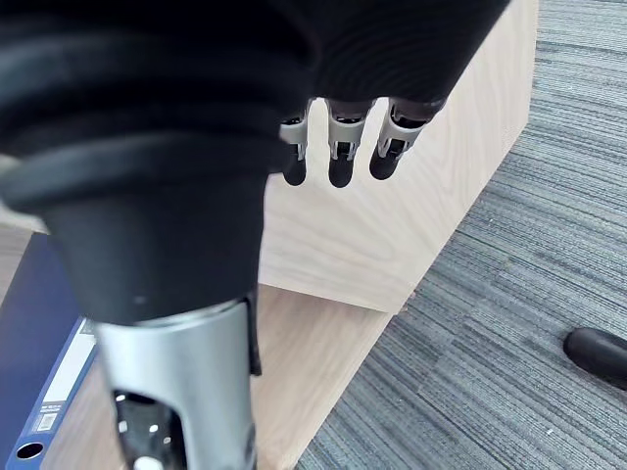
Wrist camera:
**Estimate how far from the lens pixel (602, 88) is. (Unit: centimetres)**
around 56.3 centimetres

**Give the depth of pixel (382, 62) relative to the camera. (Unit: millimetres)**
around 69 millimetres

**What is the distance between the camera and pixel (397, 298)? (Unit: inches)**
around 21.0 inches

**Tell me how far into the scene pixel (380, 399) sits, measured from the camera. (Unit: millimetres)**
around 621 millimetres

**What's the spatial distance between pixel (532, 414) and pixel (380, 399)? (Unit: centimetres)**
around 26.1 centimetres

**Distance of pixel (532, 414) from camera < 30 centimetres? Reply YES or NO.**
NO

